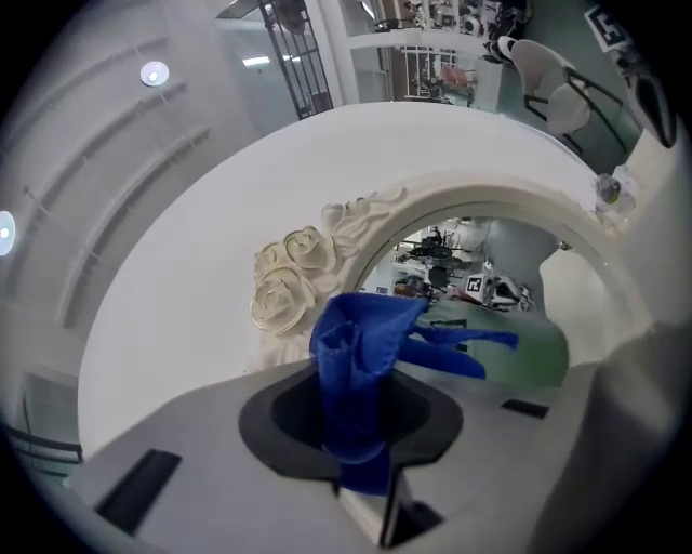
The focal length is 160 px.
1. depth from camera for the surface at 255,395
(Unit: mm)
58 millimetres from the camera.
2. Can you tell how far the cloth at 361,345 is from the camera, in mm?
87 millimetres from the camera.
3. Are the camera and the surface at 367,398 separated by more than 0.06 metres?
yep
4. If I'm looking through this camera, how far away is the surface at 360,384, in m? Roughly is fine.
The camera is 0.08 metres from the surface at 360,384.
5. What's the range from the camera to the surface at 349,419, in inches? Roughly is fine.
The depth is 3 inches.
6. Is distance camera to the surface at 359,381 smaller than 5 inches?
yep
